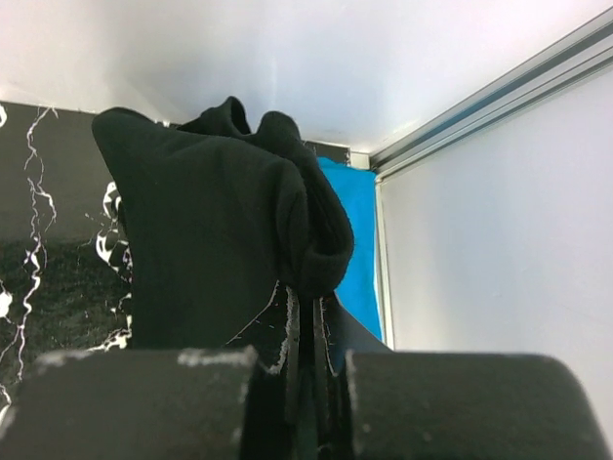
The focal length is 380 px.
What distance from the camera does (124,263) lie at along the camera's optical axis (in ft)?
1.206

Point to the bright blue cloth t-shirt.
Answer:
(357, 229)

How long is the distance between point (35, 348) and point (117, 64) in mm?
249

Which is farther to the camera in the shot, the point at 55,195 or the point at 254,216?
the point at 55,195

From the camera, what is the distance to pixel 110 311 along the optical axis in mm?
355

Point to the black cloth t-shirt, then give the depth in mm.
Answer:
[210, 229], 182 mm

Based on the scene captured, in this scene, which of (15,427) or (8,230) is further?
(8,230)

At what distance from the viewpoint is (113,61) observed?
11.92 inches

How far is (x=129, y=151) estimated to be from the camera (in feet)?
0.714

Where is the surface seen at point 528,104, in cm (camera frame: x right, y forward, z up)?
(20.1, 34.1, 11.4)

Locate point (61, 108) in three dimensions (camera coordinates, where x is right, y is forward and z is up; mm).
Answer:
(-237, 370, 117)

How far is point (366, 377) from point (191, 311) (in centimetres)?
18.6

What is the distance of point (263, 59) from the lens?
0.308 m

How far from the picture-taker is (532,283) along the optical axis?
338 mm

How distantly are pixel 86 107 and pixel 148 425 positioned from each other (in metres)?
0.420

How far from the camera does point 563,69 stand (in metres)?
0.301

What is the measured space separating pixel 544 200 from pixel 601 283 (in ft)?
0.268

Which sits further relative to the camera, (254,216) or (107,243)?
(107,243)

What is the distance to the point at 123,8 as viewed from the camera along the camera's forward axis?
0.248 metres
